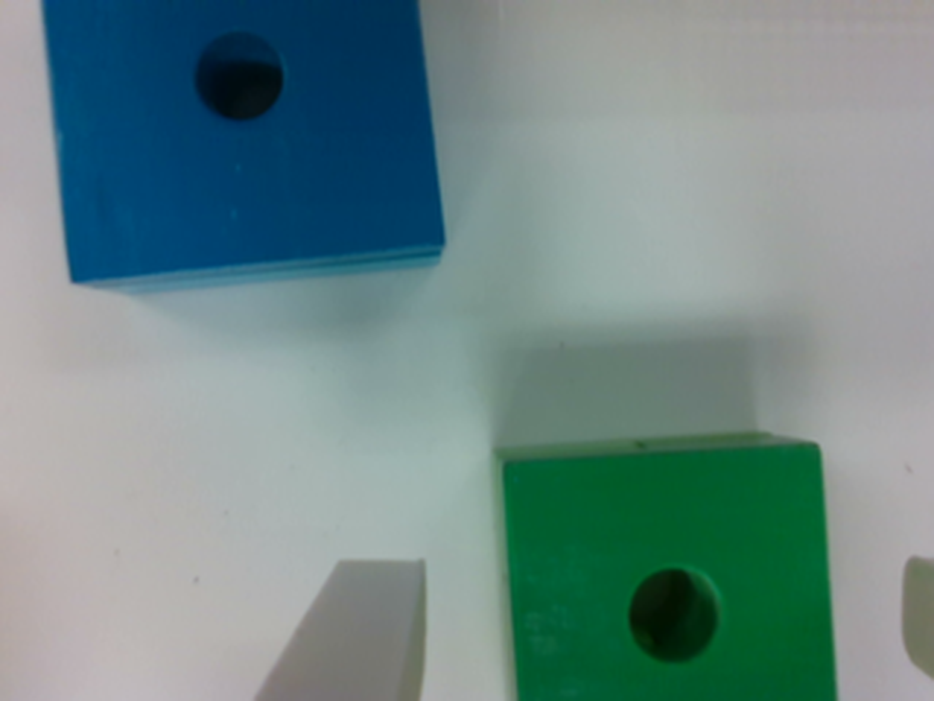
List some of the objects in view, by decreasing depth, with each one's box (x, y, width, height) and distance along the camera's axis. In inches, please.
green block: [502, 435, 336, 266], 7.4 in
blue block: [44, 0, 400, 286], 6.5 in

